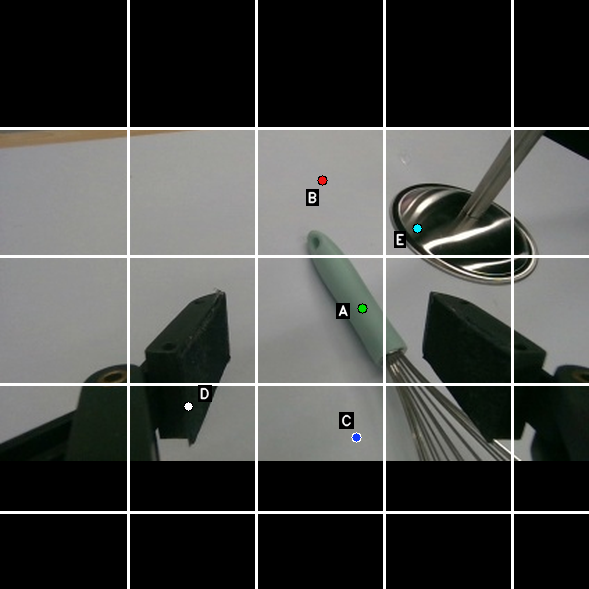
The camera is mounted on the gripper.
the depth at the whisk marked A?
8 in.
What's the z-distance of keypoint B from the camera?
13 in.
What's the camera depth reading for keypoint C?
7 in.
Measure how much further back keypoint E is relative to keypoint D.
9 in.
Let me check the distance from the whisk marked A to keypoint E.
5 in.
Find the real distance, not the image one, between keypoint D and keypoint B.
12 in.
